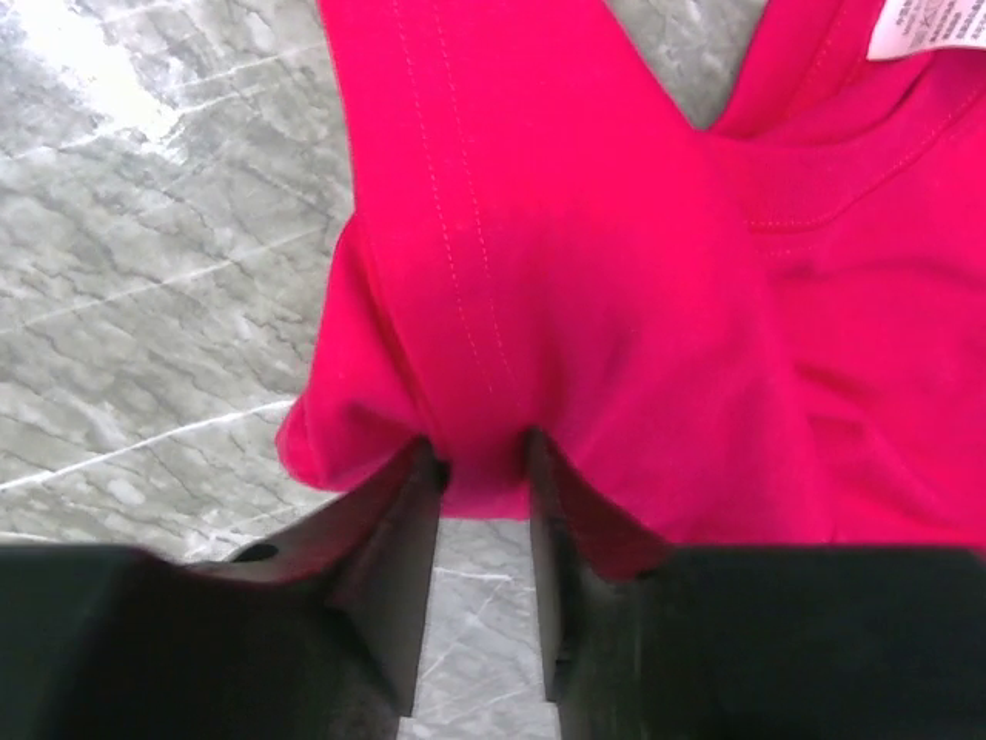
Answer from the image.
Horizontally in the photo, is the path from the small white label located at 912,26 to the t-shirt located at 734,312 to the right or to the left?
left
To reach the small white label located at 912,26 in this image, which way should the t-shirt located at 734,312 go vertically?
up
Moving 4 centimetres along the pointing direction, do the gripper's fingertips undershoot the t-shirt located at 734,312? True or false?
False
